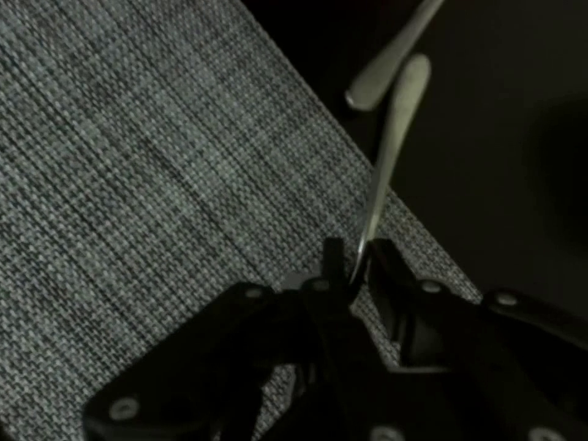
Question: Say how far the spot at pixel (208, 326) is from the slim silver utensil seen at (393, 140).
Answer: roughly 11.8cm

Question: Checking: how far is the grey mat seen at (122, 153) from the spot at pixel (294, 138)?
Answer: roughly 6.5cm

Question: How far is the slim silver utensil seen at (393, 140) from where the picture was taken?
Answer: roughly 18.9cm

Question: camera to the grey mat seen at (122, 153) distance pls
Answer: roughly 15.5cm

